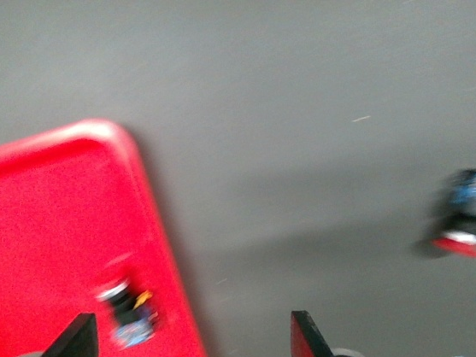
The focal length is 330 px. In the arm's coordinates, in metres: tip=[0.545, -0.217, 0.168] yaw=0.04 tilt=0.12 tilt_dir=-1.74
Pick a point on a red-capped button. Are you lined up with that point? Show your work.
Red-capped button: at (130, 312)
Spot straight below the gripper: (210, 234)
Offset right in the image ≈ -0.084 m
Offset up in the image ≈ -0.079 m
Image right, in the arm's axes = (cos(yaw), sin(yaw)) = (cos(0.04), sin(0.04)) = (0.999, 0.040)
Image up, in the arm's axes = (-sin(yaw), cos(yaw)) = (-0.040, 0.999)
Move = offset right × image right + offset up × image up = -0.084 × (0.999, 0.040) + (-0.079) × (-0.040, 0.999) = (-0.081, -0.082) m
New position = tip + move = (0.545, -0.217) + (-0.081, -0.082) = (0.464, -0.299) m
Distance to move = √((-0.081)² + (-0.082)²) = 0.115 m
Lined up (within 0.02 m)? 0.115 ≥ 0.02, so no
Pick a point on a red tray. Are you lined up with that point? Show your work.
Red tray: at (17, 231)
Spot straight below the gripper: (210, 234)
Offset right in the image ≈ -0.199 m
Offset up in the image ≈ 0.005 m
Image right, in the arm's axes = (cos(yaw), sin(yaw)) = (cos(0.04), sin(0.04)) = (0.999, 0.040)
Image up, in the arm's axes = (-sin(yaw), cos(yaw)) = (-0.040, 0.999)
Move = offset right × image right + offset up × image up = -0.199 × (0.999, 0.040) + 0.005 × (-0.040, 0.999) = (-0.199, -0.003) m
New position = tip + move = (0.545, -0.217) + (-0.199, -0.003) = (0.346, -0.220) m
Distance to move = √((-0.199)² + (-0.003)²) = 0.199 m
Lined up (within 0.02 m)? 0.199 ≥ 0.02, so no
